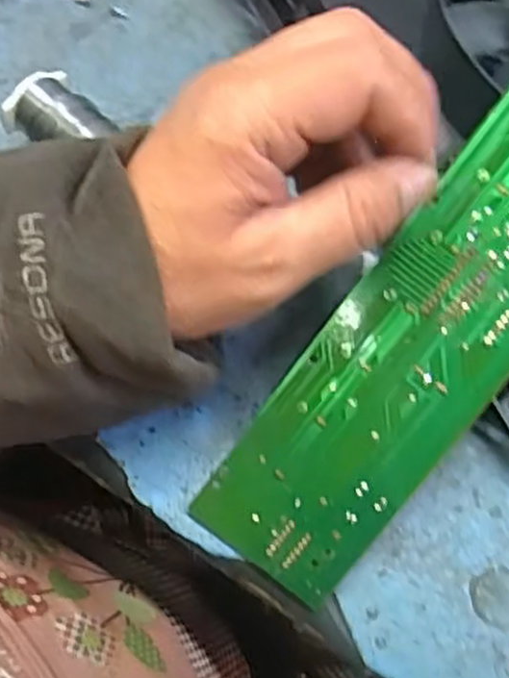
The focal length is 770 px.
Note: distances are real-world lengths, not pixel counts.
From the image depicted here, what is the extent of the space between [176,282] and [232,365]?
0.10 m

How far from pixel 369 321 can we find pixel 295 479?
70 millimetres

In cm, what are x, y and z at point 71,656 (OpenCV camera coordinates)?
(-8.1, 14.0, 32.6)

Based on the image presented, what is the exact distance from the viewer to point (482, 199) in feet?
1.01

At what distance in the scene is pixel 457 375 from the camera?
306 millimetres

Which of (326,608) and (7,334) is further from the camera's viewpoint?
(326,608)

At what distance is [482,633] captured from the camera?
310mm

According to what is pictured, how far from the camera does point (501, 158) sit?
1.011ft

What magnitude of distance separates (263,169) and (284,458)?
4.61 inches

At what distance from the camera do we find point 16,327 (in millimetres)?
264

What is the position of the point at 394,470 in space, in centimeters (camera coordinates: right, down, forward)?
(5.7, 5.3, 30.6)

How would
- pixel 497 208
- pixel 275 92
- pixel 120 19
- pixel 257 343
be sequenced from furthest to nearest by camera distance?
1. pixel 120 19
2. pixel 257 343
3. pixel 497 208
4. pixel 275 92

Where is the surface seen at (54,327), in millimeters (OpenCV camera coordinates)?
(-66, -3, 261)

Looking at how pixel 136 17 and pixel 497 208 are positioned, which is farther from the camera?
pixel 136 17

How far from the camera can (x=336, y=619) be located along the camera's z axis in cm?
31.0

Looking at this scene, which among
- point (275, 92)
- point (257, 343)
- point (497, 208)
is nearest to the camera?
point (275, 92)

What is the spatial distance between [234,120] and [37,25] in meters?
0.23

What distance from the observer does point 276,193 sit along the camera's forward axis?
267 mm

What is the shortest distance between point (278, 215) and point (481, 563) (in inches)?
6.83

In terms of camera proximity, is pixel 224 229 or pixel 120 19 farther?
pixel 120 19

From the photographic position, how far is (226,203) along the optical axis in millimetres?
253

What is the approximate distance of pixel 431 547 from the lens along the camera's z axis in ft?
1.06

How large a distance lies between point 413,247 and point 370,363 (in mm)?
48
